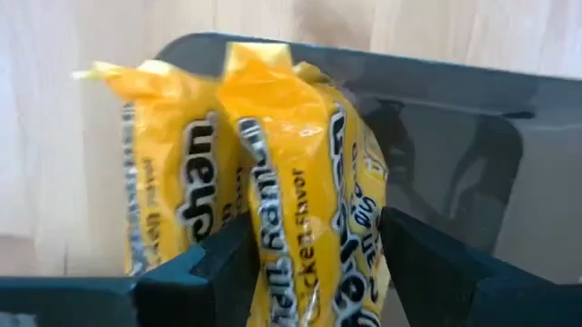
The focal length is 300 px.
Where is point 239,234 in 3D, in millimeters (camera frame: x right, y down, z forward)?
(-15, 19, 81)

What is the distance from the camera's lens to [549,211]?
0.178m

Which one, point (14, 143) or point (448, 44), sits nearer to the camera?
point (448, 44)

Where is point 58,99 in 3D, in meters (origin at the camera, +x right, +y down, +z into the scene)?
(-0.158, -0.045, 0.195)

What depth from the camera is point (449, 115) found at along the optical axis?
174 millimetres

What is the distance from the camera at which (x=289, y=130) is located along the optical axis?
0.259 ft

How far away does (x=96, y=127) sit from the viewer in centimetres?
19.6

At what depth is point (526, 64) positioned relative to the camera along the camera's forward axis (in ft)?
0.543

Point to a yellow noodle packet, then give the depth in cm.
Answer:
[300, 182], 7.8 cm

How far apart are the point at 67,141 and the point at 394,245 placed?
8.66 inches

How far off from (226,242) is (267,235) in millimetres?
11

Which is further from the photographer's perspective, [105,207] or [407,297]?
[105,207]

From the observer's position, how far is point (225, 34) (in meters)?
0.177

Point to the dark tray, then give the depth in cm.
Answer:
[455,118], 17.4 cm

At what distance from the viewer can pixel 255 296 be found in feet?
0.285

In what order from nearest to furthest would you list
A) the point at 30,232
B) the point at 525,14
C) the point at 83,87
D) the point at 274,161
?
the point at 274,161
the point at 525,14
the point at 83,87
the point at 30,232

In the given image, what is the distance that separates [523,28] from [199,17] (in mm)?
186

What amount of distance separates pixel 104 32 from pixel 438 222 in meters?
0.244

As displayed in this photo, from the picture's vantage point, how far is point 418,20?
0.166 meters
